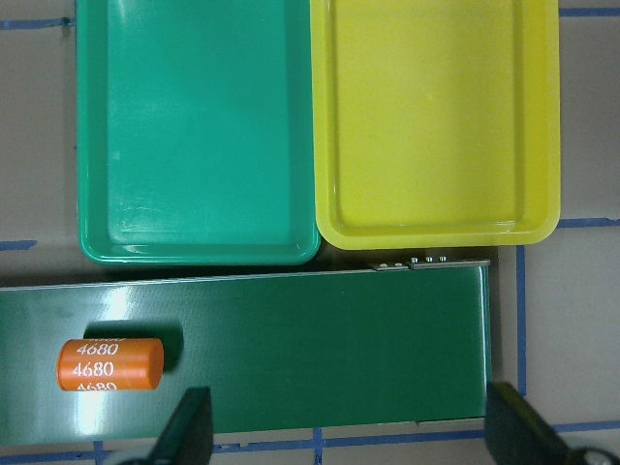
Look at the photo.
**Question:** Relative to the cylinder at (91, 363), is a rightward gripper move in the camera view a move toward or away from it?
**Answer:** Away from

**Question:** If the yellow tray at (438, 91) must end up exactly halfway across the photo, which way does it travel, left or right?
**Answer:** Left

